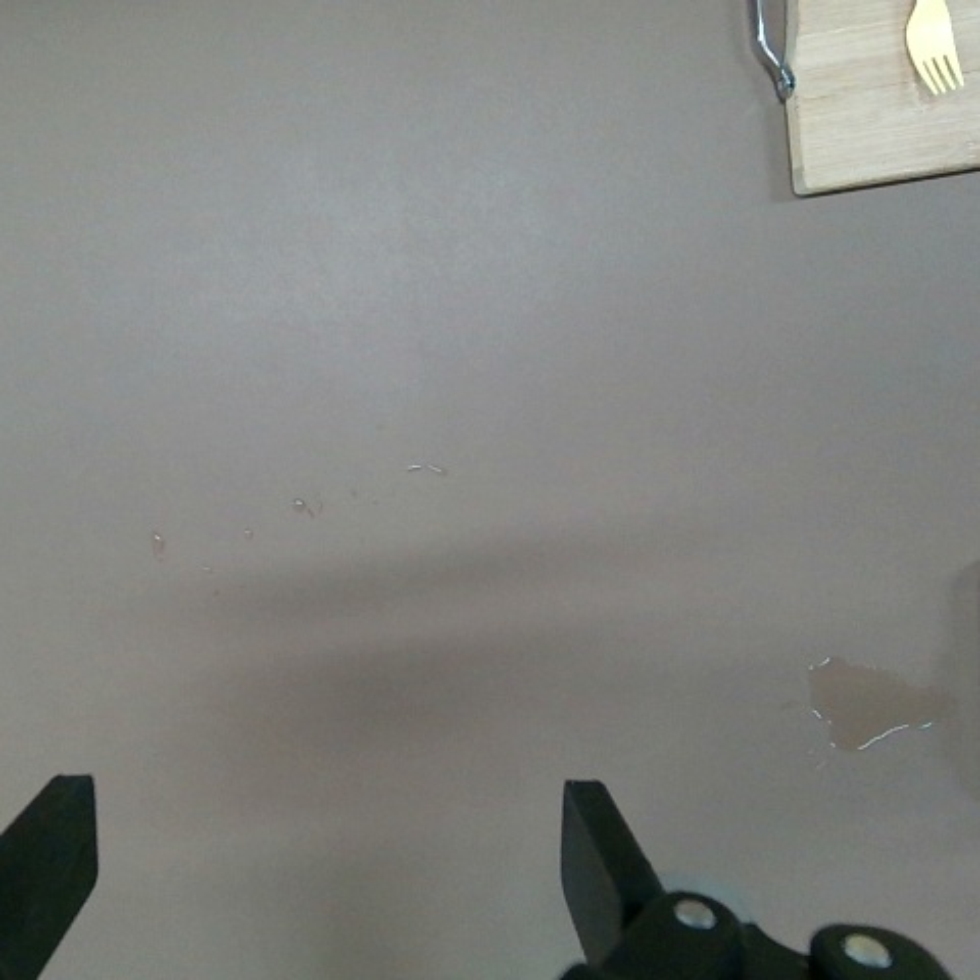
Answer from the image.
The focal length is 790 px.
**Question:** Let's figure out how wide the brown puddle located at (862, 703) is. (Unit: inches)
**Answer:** 2 in

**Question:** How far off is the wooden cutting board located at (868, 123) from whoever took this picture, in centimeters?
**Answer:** 49 cm

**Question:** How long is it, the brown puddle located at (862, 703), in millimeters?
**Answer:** 86 mm

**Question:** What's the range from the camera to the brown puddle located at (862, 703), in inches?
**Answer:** 22 in

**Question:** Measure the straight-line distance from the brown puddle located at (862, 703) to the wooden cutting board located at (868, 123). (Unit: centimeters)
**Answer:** 39 cm

